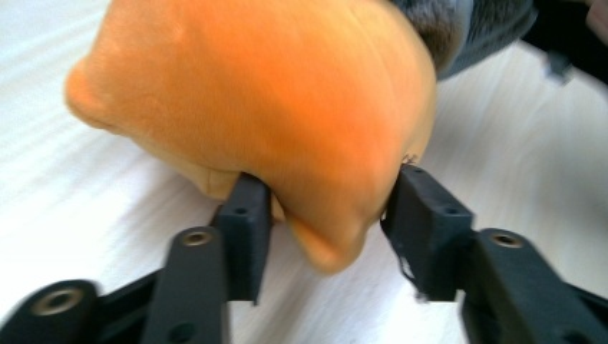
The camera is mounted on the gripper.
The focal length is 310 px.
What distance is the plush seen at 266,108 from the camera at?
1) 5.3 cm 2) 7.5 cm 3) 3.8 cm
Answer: 2) 7.5 cm
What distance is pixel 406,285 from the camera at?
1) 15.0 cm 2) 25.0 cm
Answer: 1) 15.0 cm
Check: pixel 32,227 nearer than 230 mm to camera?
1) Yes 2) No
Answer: 1) Yes
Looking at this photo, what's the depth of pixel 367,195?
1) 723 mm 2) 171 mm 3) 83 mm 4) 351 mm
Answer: 3) 83 mm
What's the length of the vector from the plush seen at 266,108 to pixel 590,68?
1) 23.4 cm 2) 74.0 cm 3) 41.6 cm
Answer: 3) 41.6 cm
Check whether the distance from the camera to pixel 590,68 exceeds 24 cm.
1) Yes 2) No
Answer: 1) Yes
